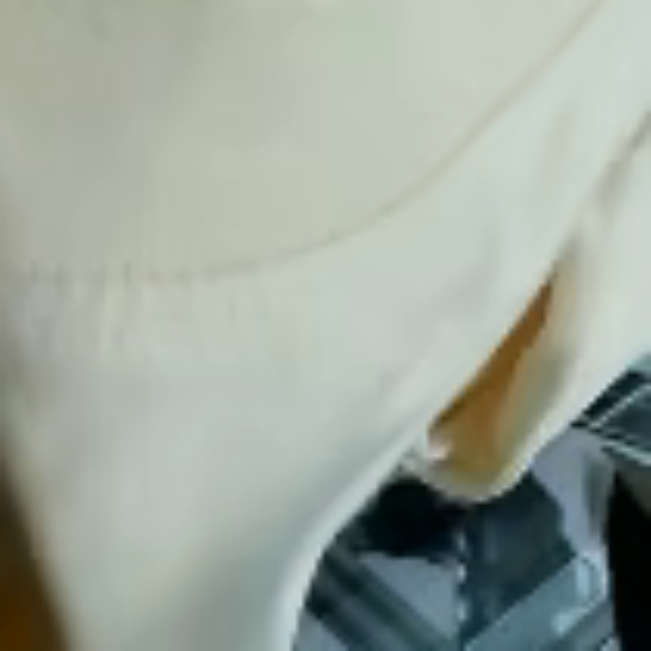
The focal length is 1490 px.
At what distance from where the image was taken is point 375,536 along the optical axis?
0.359 metres

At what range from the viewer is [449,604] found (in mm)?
403

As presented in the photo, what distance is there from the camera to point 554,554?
42.6 centimetres

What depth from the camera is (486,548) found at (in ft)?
1.318

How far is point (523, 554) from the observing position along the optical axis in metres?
0.415

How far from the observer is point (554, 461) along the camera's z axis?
40.9 cm
